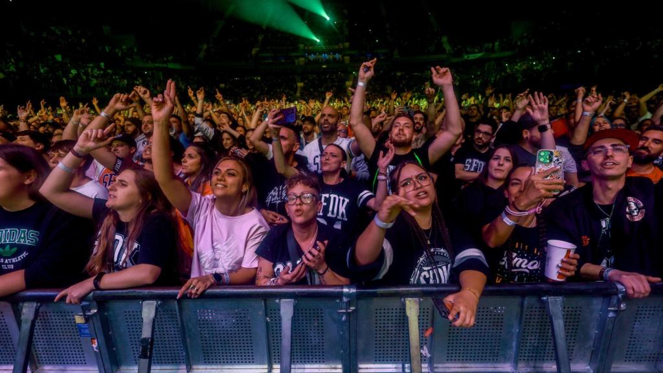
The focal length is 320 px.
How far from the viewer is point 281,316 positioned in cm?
186

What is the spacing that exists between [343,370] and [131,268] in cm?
145

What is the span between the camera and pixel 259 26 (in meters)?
36.4

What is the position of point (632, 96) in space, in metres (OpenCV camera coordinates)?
(6.92, -2.06, 7.43)

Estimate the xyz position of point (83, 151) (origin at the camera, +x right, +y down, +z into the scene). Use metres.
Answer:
(-1.85, -0.26, 2.42)

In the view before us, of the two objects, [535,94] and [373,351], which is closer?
[373,351]

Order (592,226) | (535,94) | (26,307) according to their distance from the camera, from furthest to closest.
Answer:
(535,94), (592,226), (26,307)

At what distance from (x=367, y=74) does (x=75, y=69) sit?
24415 mm

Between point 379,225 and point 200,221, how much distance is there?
1.50 meters

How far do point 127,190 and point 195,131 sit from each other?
205 inches

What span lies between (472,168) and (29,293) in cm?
463

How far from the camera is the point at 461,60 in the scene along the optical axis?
2950 cm

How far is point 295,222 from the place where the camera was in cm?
223

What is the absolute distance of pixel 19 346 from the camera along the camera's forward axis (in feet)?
6.06

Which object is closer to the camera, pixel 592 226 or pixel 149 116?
pixel 592 226

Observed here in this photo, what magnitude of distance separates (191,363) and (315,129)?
5.46 m

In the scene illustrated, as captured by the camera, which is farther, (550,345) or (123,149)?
(123,149)

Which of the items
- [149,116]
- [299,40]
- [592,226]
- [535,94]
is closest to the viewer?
[592,226]

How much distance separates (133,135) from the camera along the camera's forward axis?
6027 mm

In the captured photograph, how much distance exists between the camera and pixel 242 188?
8.57 ft

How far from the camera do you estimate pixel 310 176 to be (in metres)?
2.54

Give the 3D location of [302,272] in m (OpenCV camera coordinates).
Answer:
(-0.19, 0.54, 2.04)

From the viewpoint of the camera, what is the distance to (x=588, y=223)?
2273mm
